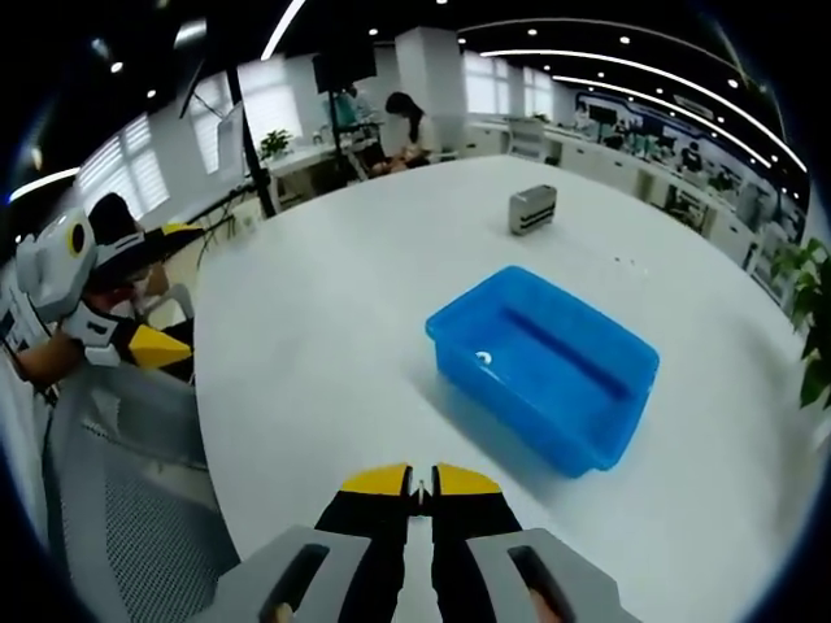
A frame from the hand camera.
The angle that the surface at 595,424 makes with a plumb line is 88 deg.
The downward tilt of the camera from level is 42 deg.
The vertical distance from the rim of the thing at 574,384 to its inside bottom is 52 millimetres.
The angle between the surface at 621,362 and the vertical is 6 deg.
